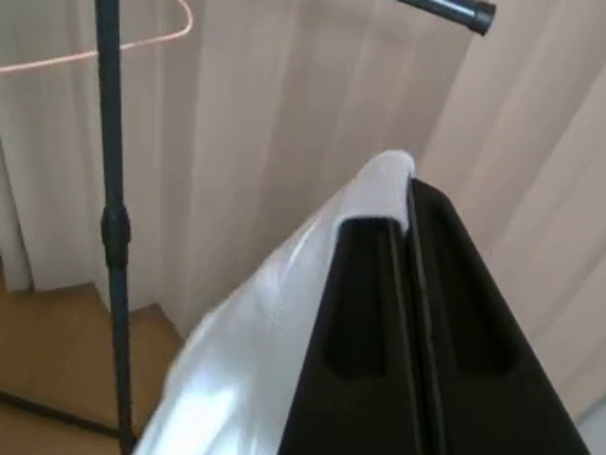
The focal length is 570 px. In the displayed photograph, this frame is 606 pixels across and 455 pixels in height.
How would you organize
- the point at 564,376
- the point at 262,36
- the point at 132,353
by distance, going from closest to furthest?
the point at 262,36 < the point at 564,376 < the point at 132,353

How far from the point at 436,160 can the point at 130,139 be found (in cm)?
59.9

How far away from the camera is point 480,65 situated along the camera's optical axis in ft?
2.688

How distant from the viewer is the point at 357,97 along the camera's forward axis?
0.922m

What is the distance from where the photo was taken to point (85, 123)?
3.732 ft

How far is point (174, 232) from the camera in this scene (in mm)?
1309

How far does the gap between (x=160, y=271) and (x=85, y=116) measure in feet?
1.604

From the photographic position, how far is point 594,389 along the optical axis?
4.223 feet

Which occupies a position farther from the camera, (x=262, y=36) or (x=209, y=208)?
(x=209, y=208)

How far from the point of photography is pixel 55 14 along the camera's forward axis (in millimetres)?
1028

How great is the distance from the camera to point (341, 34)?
86.7 cm

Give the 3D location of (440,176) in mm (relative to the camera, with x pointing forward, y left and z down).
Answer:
(969, -238, -88)

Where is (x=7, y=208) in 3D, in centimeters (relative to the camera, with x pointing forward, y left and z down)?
(130.6, 64.3, -4.3)

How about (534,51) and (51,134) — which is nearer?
(534,51)

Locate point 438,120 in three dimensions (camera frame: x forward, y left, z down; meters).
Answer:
(0.898, -0.218, -0.172)

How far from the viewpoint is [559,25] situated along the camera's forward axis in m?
0.755

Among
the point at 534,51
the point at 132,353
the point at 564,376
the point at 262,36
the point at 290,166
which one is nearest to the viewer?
the point at 534,51

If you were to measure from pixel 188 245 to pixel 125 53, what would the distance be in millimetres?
436

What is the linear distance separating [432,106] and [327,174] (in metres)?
0.238

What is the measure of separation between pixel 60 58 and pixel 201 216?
1.288ft

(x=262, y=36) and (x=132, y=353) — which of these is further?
(x=132, y=353)

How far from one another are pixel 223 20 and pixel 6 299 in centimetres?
102.8

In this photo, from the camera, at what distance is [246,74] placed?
0.989 meters
